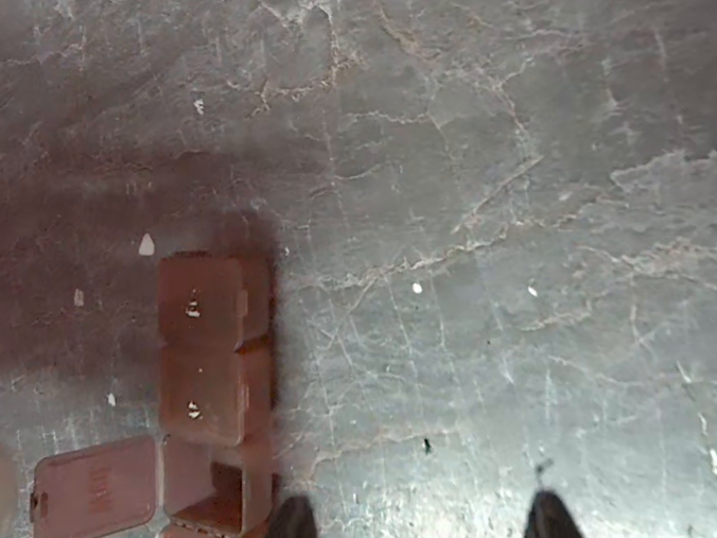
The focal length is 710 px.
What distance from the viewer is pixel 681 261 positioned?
0.18 m

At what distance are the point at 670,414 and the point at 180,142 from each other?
0.647 feet

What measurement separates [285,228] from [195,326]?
1.69 inches

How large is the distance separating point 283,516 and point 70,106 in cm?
27.4

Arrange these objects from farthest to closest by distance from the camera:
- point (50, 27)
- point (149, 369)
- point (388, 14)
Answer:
point (50, 27) → point (149, 369) → point (388, 14)

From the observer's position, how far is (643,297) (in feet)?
0.63

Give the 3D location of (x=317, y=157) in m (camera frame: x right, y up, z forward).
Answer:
(-0.014, 0.037, 0.249)

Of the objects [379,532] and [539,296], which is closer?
[539,296]

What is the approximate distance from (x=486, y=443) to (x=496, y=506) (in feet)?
0.06

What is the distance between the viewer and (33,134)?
33.9cm

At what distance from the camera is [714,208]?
0.18 m

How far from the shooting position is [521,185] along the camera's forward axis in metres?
0.21

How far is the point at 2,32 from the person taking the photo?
0.35 meters

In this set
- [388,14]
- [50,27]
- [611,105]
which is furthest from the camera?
[50,27]

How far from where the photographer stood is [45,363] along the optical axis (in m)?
0.34

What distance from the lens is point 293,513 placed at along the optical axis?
0.10m

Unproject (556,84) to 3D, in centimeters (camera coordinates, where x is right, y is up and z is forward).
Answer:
(5.7, 5.0, 19.8)

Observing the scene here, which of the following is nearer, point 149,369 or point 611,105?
point 611,105

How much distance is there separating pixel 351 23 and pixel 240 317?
9.9 centimetres

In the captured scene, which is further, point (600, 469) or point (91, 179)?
point (91, 179)

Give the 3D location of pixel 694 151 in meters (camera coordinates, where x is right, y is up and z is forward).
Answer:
(0.088, 0.029, 0.180)

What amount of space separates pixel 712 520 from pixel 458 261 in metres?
0.09

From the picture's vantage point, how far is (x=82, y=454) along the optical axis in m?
0.26
